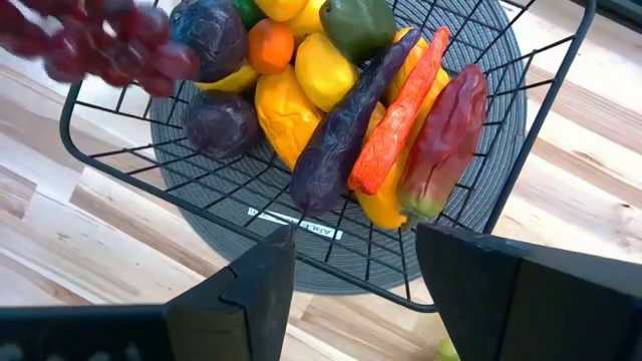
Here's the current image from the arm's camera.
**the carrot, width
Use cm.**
The carrot: about 2.3 cm.

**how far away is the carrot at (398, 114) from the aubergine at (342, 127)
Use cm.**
I get 4.5 cm.

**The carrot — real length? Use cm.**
Probably 14.8 cm.

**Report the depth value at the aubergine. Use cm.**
The camera is 23.9 cm from the aubergine.

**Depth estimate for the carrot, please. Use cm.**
Around 24.5 cm.

